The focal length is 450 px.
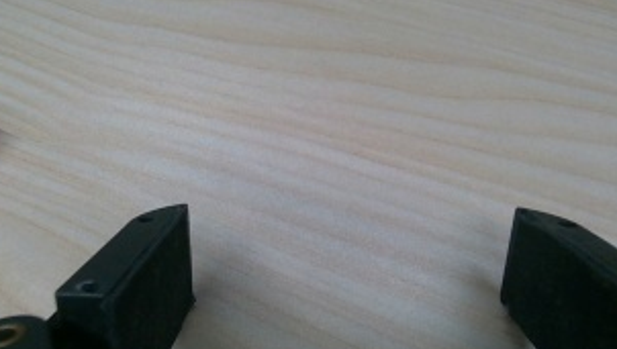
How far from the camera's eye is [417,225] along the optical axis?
4.47 inches

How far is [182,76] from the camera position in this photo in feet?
0.463

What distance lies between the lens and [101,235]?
0.110 meters

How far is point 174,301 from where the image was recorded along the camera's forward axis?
7.9 centimetres

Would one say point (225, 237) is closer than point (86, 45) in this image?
Yes

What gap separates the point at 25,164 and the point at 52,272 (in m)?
0.036

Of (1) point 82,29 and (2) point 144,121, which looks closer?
(2) point 144,121

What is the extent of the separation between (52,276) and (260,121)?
0.068 meters

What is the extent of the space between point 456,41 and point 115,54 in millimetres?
113

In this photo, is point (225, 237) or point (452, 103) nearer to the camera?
point (225, 237)

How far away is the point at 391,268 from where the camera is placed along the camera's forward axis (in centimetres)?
10.7

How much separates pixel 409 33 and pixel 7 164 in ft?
0.426

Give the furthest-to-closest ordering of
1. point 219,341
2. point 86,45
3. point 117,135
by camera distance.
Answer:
point 86,45 → point 117,135 → point 219,341

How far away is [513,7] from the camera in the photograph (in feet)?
0.530

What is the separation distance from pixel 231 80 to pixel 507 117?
8.4cm

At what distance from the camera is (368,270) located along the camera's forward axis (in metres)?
0.107

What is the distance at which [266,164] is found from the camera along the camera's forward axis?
0.123 metres

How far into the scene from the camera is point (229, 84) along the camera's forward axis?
0.139 m

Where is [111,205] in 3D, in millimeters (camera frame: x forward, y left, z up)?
(115, 52, -8)

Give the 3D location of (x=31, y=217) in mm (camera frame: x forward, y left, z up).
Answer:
(113, 72, -11)

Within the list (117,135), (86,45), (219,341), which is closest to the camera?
(219,341)

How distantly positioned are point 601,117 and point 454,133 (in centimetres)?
4.6

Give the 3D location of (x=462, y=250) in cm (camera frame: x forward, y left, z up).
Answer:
(11.0, -3.8, -1.9)
